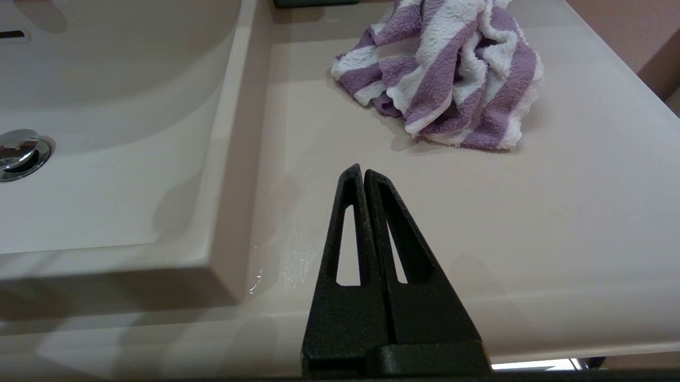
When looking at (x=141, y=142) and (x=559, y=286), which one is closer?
(x=559, y=286)

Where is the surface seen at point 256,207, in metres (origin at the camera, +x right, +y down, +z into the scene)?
(-0.064, 0.011, 0.259)

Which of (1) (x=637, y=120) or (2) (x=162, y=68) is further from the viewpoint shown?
(2) (x=162, y=68)

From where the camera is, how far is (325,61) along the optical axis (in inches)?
13.85

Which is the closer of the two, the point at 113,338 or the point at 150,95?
the point at 113,338

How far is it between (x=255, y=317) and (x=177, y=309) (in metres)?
0.053

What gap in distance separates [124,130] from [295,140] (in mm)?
229

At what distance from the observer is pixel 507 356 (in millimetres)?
191

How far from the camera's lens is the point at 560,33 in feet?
1.159

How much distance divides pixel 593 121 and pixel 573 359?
7.61 inches

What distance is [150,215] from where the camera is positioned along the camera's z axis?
295 mm

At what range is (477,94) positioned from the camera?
0.816 ft

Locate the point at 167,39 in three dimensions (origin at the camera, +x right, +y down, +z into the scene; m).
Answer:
(-0.191, -0.168, 0.371)

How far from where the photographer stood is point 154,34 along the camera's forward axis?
14.52 inches

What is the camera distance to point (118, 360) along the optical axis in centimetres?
20.1

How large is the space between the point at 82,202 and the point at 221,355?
23.5 cm

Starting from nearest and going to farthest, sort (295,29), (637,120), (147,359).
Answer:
(147,359) < (637,120) < (295,29)

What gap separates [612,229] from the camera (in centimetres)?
22.4

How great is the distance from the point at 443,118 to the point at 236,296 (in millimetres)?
201

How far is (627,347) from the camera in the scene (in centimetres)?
19.0

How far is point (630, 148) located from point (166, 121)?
0.430m

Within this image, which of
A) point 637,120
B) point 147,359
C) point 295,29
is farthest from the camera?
point 295,29

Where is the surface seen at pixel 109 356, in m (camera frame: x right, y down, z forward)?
(-0.139, 0.098, 0.202)
